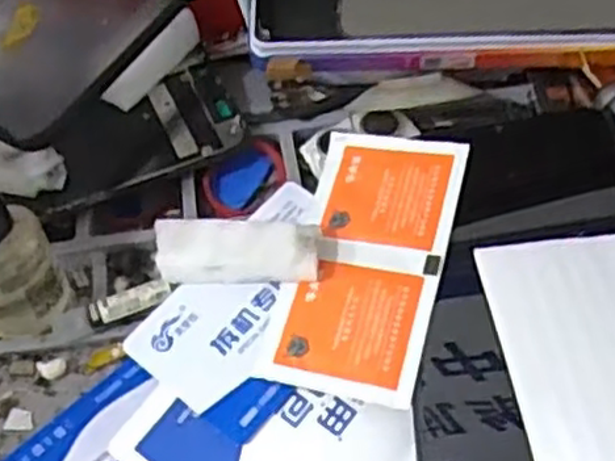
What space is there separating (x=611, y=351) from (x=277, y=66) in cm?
16.1

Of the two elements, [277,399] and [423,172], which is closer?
[277,399]

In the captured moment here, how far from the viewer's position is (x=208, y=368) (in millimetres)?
276

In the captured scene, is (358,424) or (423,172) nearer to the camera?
(358,424)

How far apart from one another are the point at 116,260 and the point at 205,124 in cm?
6.6

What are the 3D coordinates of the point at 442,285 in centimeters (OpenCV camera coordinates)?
(4.3, 1.8, 27.9)

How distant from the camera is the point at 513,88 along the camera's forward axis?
347mm

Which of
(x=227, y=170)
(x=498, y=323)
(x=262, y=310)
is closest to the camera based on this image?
(x=498, y=323)

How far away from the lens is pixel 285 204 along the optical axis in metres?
0.310

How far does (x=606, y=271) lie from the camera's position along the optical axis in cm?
26.1

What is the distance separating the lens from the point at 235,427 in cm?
26.6

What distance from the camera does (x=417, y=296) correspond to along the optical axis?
278mm

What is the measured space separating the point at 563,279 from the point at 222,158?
141mm

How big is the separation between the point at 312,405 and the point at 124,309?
0.238ft

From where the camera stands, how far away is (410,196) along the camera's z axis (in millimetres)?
301

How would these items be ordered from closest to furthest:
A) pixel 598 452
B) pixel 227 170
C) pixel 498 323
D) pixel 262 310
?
pixel 598 452 → pixel 498 323 → pixel 262 310 → pixel 227 170

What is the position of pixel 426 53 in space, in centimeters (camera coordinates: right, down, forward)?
(4.5, -6.8, 33.1)

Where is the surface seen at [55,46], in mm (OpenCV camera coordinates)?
(-100, -73, 337)

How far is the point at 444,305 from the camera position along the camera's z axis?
10.79 inches

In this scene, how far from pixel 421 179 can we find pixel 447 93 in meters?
0.043

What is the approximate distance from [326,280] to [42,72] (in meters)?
0.143

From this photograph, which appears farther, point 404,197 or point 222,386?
point 404,197

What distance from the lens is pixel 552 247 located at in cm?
26.7
